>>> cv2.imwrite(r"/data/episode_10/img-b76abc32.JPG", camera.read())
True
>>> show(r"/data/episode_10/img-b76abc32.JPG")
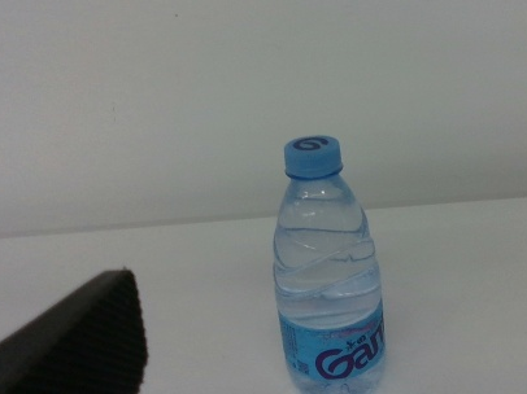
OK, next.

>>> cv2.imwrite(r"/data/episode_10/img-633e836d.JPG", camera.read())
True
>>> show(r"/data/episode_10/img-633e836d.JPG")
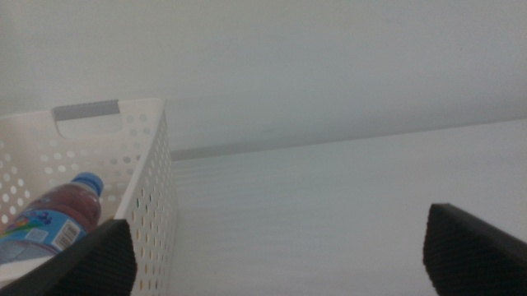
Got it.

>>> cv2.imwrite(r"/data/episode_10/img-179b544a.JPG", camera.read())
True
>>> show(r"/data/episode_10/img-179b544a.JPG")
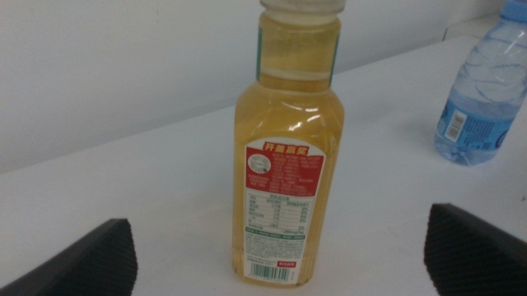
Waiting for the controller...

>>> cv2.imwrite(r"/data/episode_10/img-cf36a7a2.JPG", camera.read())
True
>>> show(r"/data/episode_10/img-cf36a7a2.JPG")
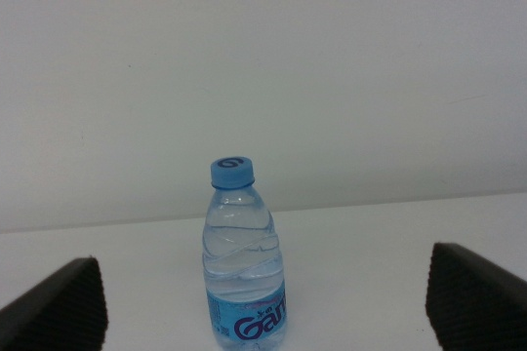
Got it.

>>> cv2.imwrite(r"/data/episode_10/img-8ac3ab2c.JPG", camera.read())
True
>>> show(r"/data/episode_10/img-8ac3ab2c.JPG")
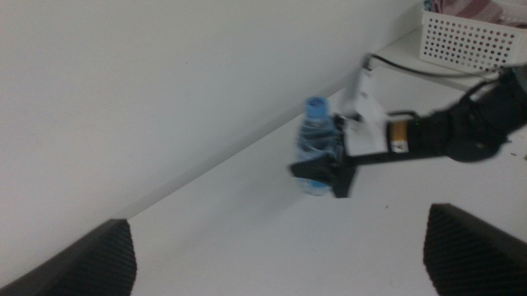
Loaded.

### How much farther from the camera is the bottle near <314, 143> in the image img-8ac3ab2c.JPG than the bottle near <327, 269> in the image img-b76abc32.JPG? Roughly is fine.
7 inches

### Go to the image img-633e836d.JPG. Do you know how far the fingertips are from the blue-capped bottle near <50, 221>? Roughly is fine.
10 inches

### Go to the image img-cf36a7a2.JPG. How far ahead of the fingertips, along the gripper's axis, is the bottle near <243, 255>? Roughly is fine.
7 inches

